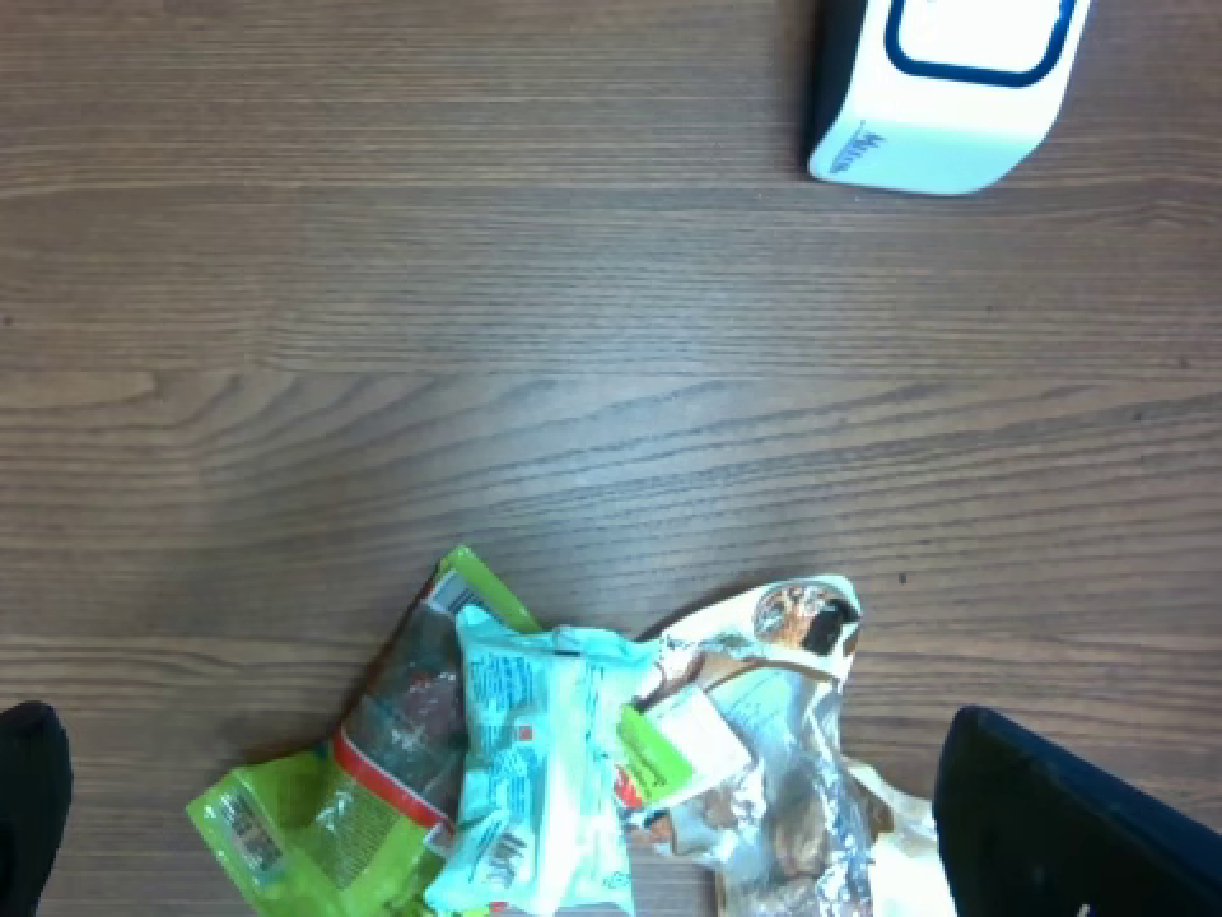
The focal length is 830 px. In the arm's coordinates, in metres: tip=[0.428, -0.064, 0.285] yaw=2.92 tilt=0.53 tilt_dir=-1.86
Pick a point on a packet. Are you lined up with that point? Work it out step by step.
Packet: pixel (322, 824)
Where the gripper would land: (463, 578)
Gap right in the picture ≈ -0.056 m
Gap up in the picture ≈ -0.097 m
Picture right, in the arm's axes = (cos(yaw), sin(yaw)) = (cos(2.92), sin(2.92)) = (-0.976, 0.220)
Picture up, in the arm's axes = (-sin(yaw), cos(yaw)) = (-0.220, -0.976)
Move = gap right × picture right + gap up × picture up = -0.056 × (-0.976, 0.220) + (-0.097) × (-0.220, -0.976) = (0.076, 0.082) m
Target = tip + move = (0.428, -0.064) + (0.076, 0.082) = (0.504, 0.018) m
Distance to move = √(0.076² + 0.082²) = 0.112 m
Lined up (within 0.02 m)? 0.112 ≥ 0.02, so no
